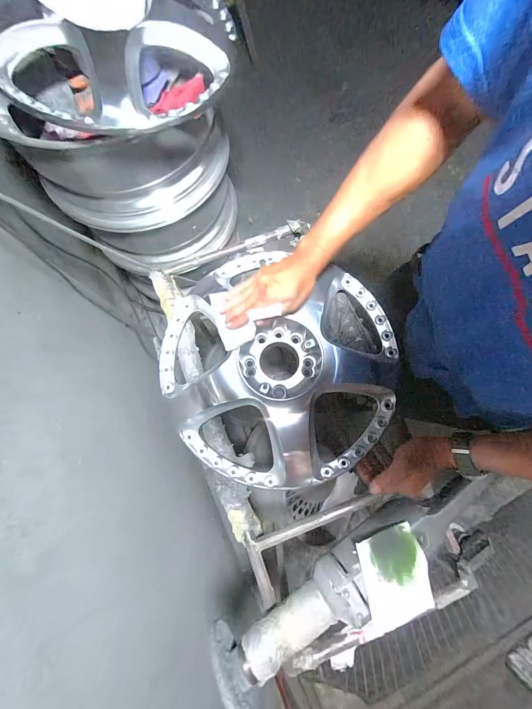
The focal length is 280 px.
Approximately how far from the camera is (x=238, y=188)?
1.371 meters

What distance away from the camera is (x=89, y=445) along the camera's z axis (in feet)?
2.313

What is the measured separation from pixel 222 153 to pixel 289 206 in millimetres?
848

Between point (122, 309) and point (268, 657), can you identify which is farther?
point (122, 309)

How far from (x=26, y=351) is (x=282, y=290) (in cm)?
49.8

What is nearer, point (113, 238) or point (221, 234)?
point (113, 238)

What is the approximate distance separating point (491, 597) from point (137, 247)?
5.830 ft

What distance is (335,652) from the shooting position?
43.9 cm

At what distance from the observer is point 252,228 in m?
1.389

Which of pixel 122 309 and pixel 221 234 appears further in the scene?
pixel 122 309

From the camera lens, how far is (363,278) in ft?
4.510

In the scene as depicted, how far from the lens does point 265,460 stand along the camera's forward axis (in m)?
0.851

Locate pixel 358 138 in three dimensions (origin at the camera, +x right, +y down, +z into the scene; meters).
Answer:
(0.440, -1.033, 1.339)

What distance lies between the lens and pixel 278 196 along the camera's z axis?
145.1 cm

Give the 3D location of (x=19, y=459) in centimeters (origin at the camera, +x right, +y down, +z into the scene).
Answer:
(-36.5, 15.6, 41.4)

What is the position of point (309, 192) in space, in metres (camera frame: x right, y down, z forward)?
(0.225, -0.846, 1.459)

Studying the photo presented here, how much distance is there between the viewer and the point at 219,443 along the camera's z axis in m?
0.508

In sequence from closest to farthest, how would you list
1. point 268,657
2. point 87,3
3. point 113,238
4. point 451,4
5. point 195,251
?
point 268,657 → point 87,3 → point 113,238 → point 195,251 → point 451,4

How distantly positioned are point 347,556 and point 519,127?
0.534m

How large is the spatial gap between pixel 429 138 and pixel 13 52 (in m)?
0.618

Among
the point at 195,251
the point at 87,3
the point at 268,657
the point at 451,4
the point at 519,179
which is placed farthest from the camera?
the point at 451,4

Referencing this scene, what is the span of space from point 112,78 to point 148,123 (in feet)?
0.228

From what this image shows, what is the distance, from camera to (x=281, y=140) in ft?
4.226
